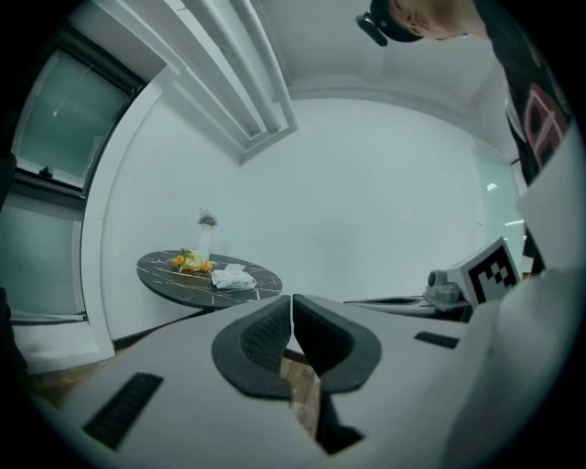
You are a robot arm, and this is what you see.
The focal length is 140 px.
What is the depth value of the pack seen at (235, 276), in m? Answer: 0.557m
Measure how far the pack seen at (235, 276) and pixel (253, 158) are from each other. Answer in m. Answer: 1.149m
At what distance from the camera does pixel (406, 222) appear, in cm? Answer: 79.4cm
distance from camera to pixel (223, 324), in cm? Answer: 6.1cm
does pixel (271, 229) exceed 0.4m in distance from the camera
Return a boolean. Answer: true
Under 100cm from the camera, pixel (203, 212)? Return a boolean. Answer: true
